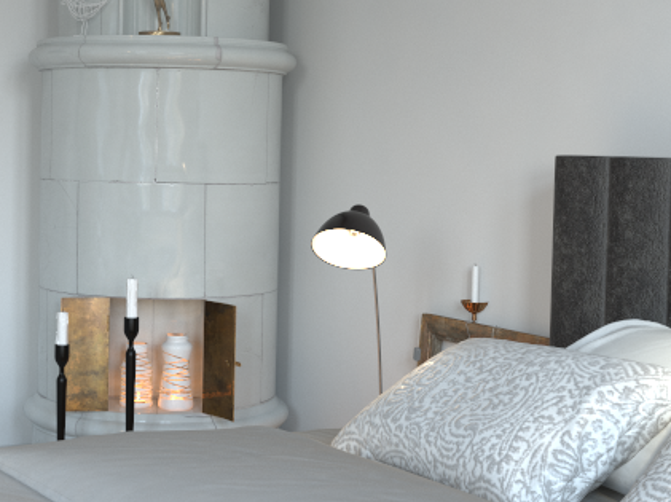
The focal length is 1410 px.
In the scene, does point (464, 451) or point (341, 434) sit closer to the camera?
point (464, 451)

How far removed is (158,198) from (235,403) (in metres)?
0.62

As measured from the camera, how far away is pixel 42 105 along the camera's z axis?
158 inches

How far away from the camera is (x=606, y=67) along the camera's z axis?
3147 millimetres

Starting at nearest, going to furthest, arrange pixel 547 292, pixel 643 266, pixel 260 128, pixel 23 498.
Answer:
pixel 23 498, pixel 643 266, pixel 547 292, pixel 260 128

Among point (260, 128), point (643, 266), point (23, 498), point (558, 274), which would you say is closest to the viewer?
point (23, 498)

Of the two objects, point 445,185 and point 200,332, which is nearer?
point 445,185

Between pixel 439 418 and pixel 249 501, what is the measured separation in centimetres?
51

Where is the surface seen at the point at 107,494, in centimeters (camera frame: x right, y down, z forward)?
(-31, 33, 190)

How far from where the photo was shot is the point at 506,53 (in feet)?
11.3

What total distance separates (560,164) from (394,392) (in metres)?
0.88

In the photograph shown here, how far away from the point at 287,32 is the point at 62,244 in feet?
3.26

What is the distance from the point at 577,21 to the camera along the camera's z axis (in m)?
3.22

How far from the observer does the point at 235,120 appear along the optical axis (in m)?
3.87

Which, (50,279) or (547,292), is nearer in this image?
(547,292)

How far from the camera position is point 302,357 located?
429cm

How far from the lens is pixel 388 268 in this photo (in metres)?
3.88

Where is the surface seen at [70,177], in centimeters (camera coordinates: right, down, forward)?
(-73, -20, 387)

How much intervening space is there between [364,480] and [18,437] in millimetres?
2743

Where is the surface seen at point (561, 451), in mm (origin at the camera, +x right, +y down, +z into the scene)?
(317, 284, 2061)

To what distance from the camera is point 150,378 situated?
3.93 m

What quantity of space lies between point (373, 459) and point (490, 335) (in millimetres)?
1172

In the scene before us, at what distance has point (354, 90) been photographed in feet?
13.2
